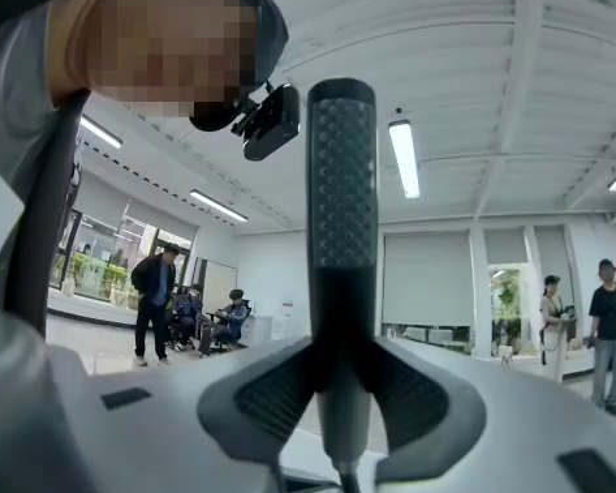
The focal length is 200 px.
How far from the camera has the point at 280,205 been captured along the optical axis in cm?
365.9

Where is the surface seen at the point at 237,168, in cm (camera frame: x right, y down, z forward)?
(-105.1, -110.9, 274.1)

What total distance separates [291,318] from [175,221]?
3.390 m

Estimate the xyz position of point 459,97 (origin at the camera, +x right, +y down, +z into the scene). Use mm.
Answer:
(1215, -1272, 1076)

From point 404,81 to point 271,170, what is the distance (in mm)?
1992

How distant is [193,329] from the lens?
320.7 cm

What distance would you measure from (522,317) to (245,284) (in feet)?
18.013

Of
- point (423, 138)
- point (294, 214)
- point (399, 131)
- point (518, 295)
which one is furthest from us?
point (294, 214)

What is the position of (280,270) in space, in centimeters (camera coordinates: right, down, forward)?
(-58.2, 50.9, 419.3)

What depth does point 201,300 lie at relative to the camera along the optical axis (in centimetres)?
384.9

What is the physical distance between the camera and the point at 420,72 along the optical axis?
1.023 meters

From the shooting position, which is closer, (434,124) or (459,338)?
(434,124)

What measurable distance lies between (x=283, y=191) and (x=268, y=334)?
2773 millimetres

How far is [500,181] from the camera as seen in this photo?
5.825 feet

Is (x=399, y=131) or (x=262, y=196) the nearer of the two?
(x=399, y=131)

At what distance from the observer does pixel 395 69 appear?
1071 mm

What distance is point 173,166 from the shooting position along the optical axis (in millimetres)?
2863

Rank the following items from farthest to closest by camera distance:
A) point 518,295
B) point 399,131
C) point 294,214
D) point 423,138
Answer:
point 294,214 > point 518,295 > point 423,138 > point 399,131

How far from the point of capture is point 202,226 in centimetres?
457.5

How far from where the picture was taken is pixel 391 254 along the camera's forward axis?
10.723 ft

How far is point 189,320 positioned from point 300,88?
12.115 feet

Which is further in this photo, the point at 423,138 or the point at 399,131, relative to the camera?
the point at 423,138

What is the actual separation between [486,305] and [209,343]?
13.843ft
